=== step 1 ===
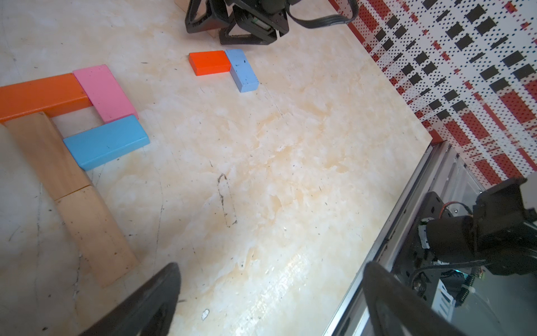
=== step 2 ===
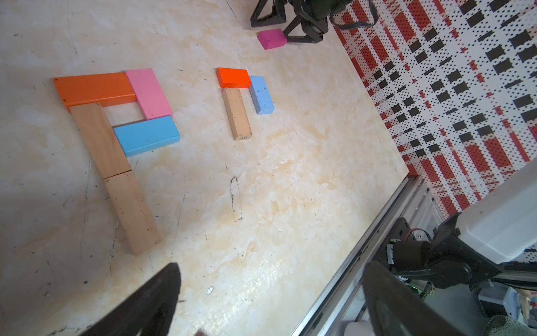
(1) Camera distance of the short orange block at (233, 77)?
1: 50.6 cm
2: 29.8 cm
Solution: 2
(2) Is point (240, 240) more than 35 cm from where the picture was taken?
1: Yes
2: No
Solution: 2
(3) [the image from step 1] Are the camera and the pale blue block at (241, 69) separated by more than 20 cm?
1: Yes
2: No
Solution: 1
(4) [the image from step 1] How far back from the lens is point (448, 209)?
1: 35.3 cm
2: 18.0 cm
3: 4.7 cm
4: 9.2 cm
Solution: 1
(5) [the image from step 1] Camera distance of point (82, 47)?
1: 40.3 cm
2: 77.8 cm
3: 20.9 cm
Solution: 3
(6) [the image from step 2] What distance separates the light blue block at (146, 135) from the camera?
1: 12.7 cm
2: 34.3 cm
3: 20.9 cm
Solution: 3
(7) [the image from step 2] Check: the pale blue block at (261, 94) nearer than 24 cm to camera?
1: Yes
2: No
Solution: 2
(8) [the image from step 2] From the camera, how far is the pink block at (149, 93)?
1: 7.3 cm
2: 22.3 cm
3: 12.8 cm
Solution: 2
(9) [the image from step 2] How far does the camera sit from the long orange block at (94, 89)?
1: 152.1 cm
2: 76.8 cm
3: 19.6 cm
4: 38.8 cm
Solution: 3
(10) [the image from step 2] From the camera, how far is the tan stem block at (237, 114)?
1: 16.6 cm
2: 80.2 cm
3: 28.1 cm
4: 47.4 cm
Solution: 3
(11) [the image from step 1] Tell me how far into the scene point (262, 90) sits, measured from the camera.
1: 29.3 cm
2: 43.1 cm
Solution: 1
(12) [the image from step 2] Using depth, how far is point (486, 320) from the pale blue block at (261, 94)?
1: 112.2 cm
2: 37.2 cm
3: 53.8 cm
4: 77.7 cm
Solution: 4
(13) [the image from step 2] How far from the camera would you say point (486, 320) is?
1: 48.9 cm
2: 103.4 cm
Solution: 1
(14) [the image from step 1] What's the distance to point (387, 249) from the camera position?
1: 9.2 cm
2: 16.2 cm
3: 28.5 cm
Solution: 3
